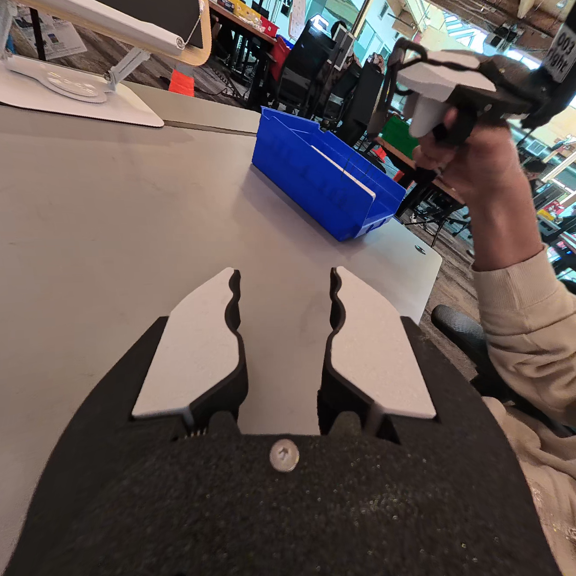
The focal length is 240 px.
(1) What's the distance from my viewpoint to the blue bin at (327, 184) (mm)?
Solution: The depth is 424 millimeters.
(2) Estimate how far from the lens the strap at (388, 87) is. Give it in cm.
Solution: Looks like 20.3 centimeters.
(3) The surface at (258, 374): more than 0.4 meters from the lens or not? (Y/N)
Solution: N.
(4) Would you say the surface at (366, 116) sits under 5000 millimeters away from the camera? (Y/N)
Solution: Y.
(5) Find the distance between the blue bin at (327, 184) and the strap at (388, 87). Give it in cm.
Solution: Best guess: 22.2 centimeters.
